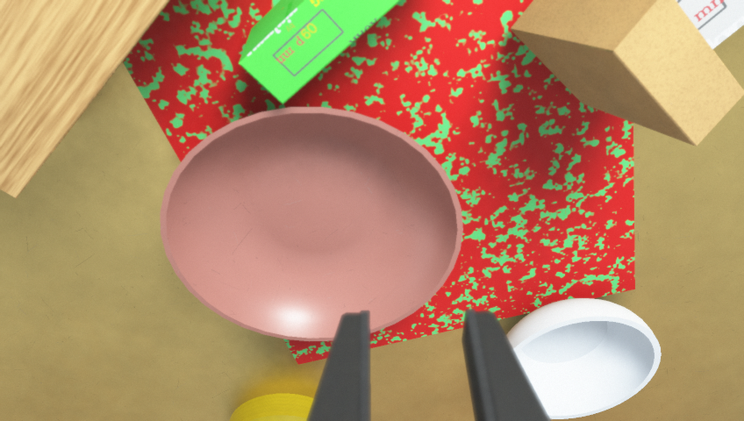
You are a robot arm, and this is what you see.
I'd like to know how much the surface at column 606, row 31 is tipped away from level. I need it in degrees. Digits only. 90
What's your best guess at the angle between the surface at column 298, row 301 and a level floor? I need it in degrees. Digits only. 43
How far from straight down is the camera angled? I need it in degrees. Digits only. 37
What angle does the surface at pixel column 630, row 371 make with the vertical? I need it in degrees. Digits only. 17
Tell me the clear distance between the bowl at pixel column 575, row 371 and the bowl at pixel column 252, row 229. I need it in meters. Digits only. 0.071
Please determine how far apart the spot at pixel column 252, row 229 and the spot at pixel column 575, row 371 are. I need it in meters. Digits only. 0.258
